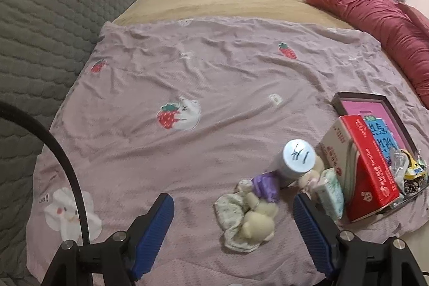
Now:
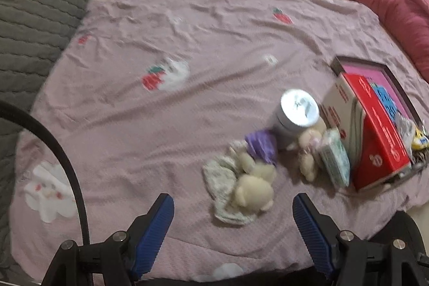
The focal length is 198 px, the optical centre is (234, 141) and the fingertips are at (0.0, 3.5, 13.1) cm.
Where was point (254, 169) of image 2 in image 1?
[259, 207]
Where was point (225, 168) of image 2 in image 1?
[233, 204]
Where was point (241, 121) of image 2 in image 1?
[248, 161]
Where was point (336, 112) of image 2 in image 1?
[333, 151]
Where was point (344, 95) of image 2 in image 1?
[341, 136]
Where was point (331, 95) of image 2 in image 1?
[329, 136]
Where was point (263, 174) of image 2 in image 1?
[266, 211]
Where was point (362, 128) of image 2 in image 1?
[356, 167]
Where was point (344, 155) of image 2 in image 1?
[338, 192]
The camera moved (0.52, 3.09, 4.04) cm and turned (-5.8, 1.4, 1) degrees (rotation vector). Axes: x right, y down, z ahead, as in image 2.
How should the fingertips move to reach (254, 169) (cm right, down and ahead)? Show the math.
In image 1: (259, 207)
Lens distortion: too large to triangulate
Estimated depth ≈ 23.2 cm
Right of the camera = (x - centre x) × depth / focal length = (254 - 234) × 23.2 / 198 = 2.3 cm
Down from the camera = (y - centre y) × depth / focal length = (169 - 141) × 23.2 / 198 = 3.3 cm
Offset = (right, down, depth) - fingertips = (2.3, 3.3, 23.2) - (0.0, 3.5, 13.1) = (2.3, -0.2, 10.1) cm
If I closed now, would that point be between the fingertips? no
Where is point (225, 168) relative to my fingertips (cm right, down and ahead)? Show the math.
In image 1: (233, 204)
Lens distortion: too large to triangulate
Estimated depth ≈ 25.5 cm
Right of the camera = (x - centre x) × depth / focal length = (225 - 234) × 25.5 / 198 = -1.2 cm
Down from the camera = (y - centre y) × depth / focal length = (168 - 141) × 25.5 / 198 = 3.5 cm
Offset = (right, down, depth) - fingertips = (-1.2, 3.5, 25.5) - (0.0, 3.5, 13.1) = (-1.2, 0.0, 12.4) cm
If I closed now, would that point be between the fingertips? no
